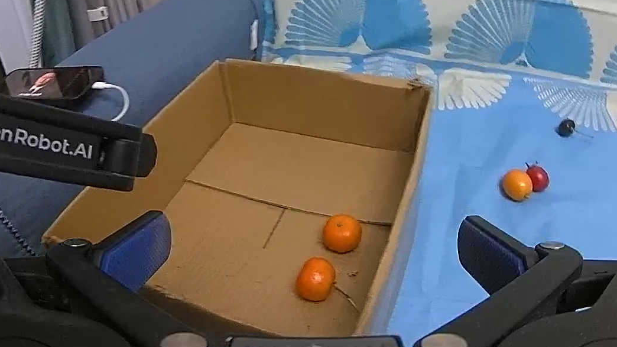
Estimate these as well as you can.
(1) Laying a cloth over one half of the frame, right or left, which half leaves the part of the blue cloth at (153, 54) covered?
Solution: Left
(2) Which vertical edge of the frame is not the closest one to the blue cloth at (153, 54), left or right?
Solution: Right
